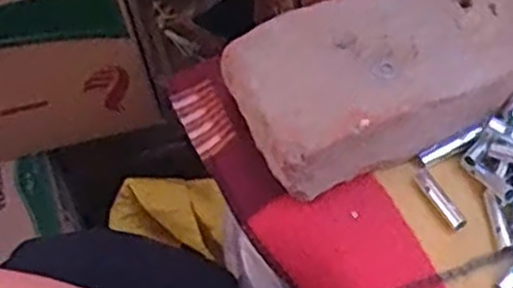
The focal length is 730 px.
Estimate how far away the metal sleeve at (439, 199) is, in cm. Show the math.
Opposite edges: (416, 171), (461, 227)
True size ≈ 4.3 cm
Size in the image = √((461 - 416)² + (227 - 171)²) = 72 px
Depth = focal length · true size / size in the image = 730 · 4.3 / 72 = 43.6 cm
